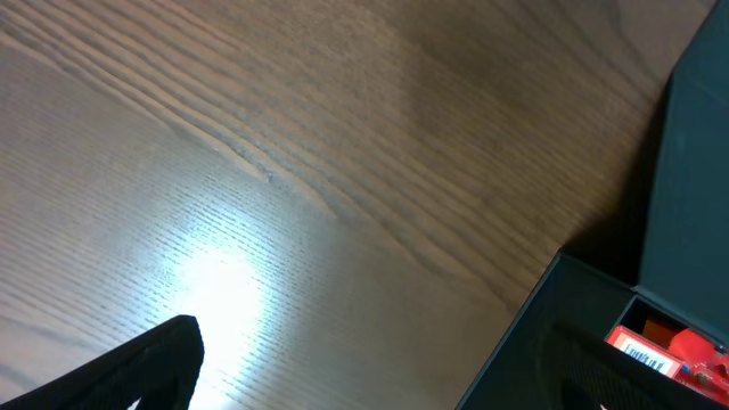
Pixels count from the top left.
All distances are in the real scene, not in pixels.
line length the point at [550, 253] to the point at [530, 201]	2 in
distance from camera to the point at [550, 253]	12 in
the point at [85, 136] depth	10 in
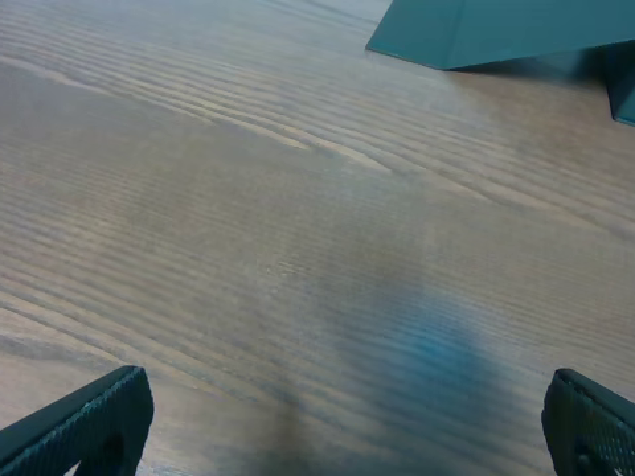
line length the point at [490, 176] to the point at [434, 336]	6 in
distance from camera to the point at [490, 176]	12 in
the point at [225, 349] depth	9 in
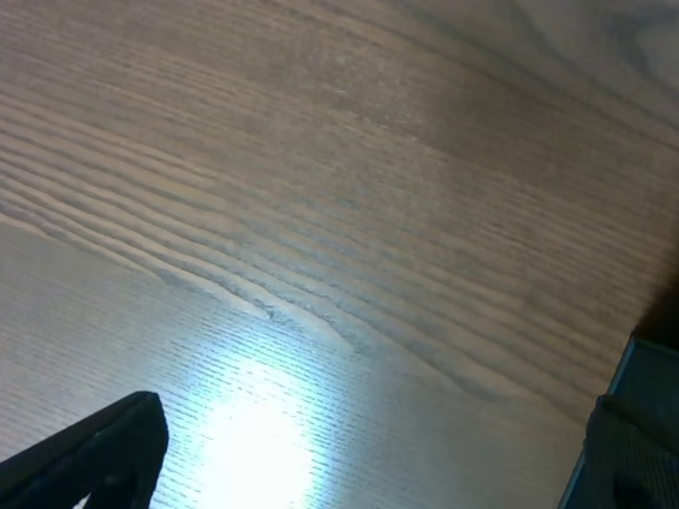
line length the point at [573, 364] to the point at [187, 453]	10 in
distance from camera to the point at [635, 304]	11 in
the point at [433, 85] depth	11 in
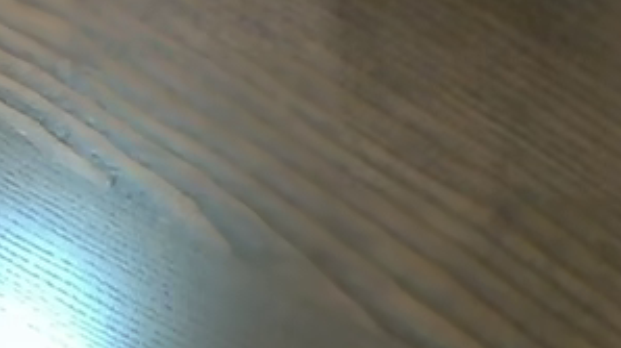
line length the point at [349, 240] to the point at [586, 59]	5 in
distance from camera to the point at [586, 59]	12 in
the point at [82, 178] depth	11 in
